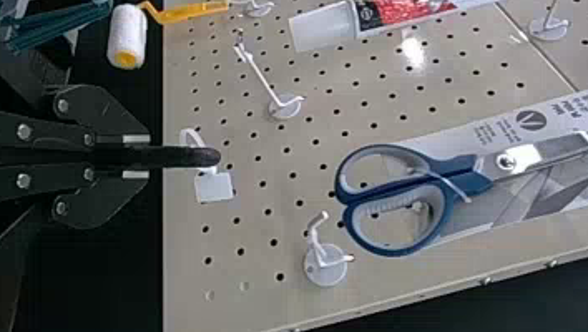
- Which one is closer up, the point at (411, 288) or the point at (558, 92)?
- Looks like the point at (411, 288).
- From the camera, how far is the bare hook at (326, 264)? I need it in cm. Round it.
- Somewhere near 28 cm.
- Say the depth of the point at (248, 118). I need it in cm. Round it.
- The camera is 38 cm from the point at (248, 118).
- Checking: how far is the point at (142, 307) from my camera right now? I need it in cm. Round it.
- 35 cm from the camera.
